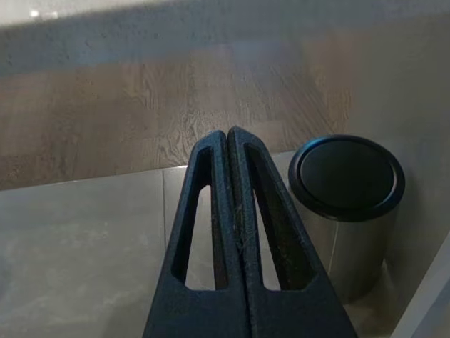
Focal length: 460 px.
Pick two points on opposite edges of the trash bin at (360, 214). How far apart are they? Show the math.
Actual size ≈ 27.3 cm
Endpoints: (325, 136), (382, 260)
Apparent size = √((382 - 325)² + (260 - 136)²) = 136 px
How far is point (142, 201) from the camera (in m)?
1.209
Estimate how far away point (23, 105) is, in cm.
152.9
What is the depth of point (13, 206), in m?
1.250
